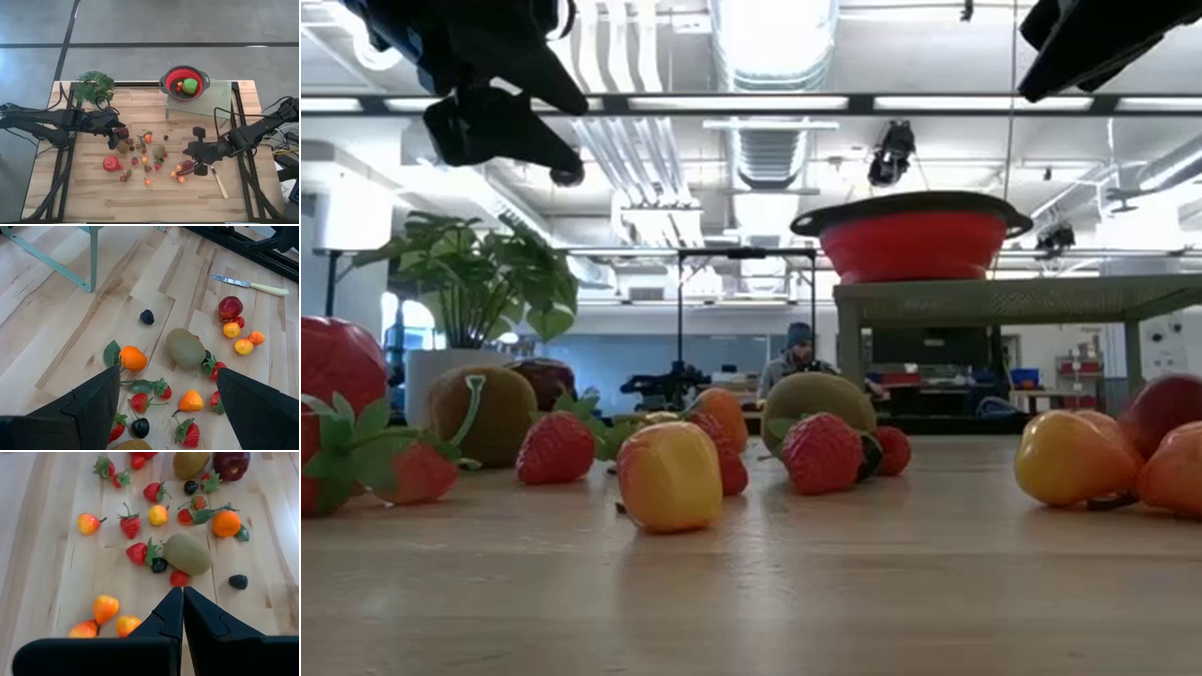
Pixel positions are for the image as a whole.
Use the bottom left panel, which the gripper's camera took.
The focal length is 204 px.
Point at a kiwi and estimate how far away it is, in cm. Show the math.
Pixel: (186, 554)
Edge pixels: (167, 542), (208, 568)
Span in the image = √((208 - 167)² + (568 - 542)²) = 49 px
Real span ≈ 6.9 cm
Distance = focal length · real span / span in the image = 204 · 6.9 / 49 = 28.7 cm
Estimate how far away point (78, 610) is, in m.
0.269
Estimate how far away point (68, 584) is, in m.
0.281
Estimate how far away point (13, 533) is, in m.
0.299
